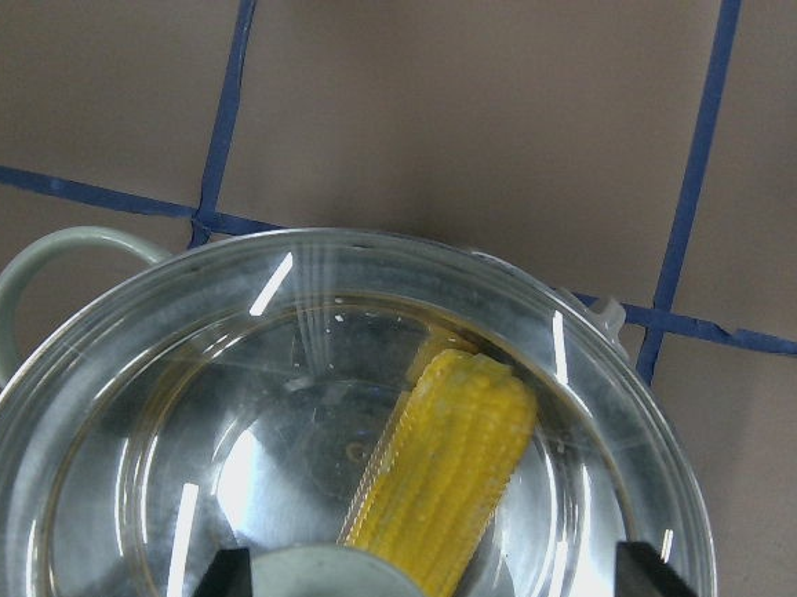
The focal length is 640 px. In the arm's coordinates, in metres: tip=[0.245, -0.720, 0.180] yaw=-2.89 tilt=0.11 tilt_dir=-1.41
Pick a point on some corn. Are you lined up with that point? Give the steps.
Corn: pixel (439, 472)
Spot straight below the gripper: (412, 478)
Gap right in the image ≈ 0.010 m
Gap up in the image ≈ 0.003 m
Image right, in the arm's axes = (cos(yaw), sin(yaw)) = (cos(-2.89), sin(-2.89)) = (-0.969, -0.249)
Image up, in the arm's axes = (-sin(yaw), cos(yaw)) = (0.249, -0.969)
Move = gap right × image right + gap up × image up = 0.010 × (-0.969, -0.249) + 0.003 × (0.249, -0.969) = (-0.009, -0.005) m
Target = tip + move = (0.245, -0.720) + (-0.009, -0.005) = (0.236, -0.725) m
Distance to move = √((-0.009)² + (-0.005)²) = 0.010 m
Lined up (within 0.02 m)? 0.010 < 0.02, so yes
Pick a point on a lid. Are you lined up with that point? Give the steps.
Lid: pixel (203, 414)
Spot straight below the gripper: (412, 478)
Gap right in the image ≈ -0.093 m
Gap up in the image ≈ 0.024 m
Image right, in the arm's axes = (cos(yaw), sin(yaw)) = (cos(-2.89), sin(-2.89)) = (-0.969, -0.249)
Image up, in the arm's axes = (-sin(yaw), cos(yaw)) = (0.249, -0.969)
Move = gap right × image right + gap up × image up = -0.093 × (-0.969, -0.249) + 0.024 × (0.249, -0.969) = (0.096, 0.000) m
Target = tip + move = (0.245, -0.720) + (0.096, 0.000) = (0.341, -0.720) m
Distance to move = √(0.096² + 0.000²) = 0.096 m
Lined up (within 0.02 m)? 0.096 ≥ 0.02, so no
